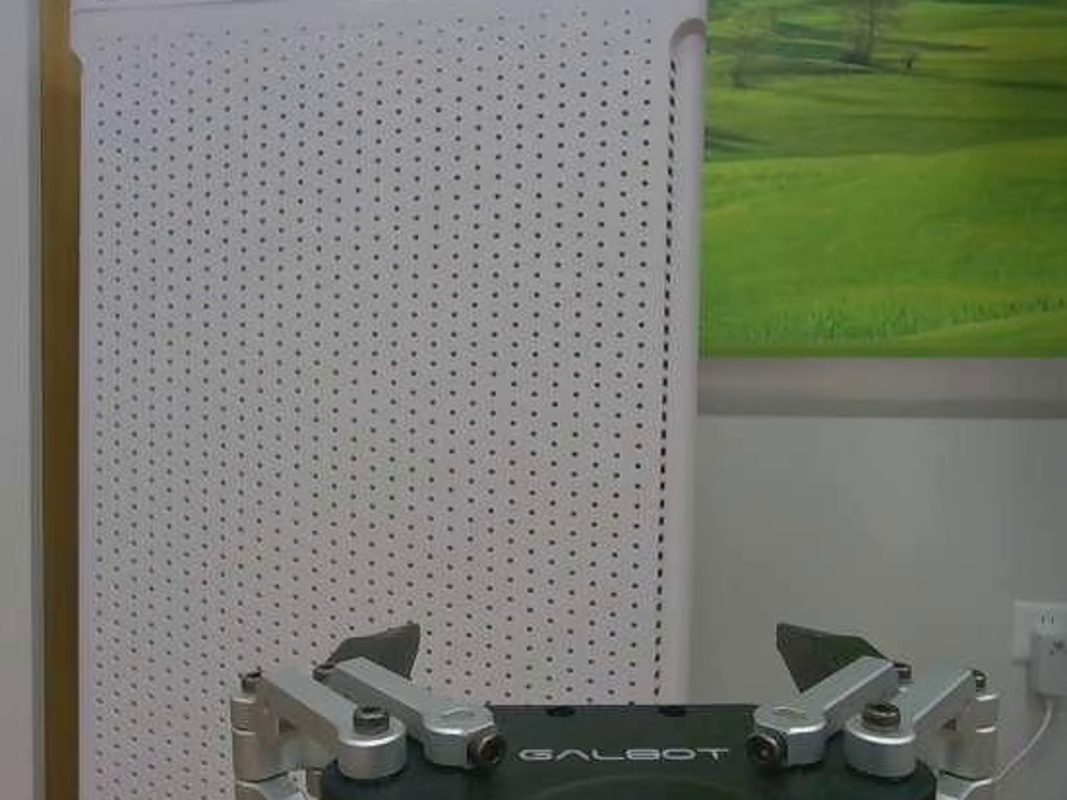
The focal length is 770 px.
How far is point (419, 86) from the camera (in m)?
0.625
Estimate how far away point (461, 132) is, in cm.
62.1
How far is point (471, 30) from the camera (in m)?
0.617
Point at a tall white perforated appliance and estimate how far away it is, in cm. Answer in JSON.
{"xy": [392, 219], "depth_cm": 63.2}
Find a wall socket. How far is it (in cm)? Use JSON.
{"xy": [1033, 616], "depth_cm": 105.7}
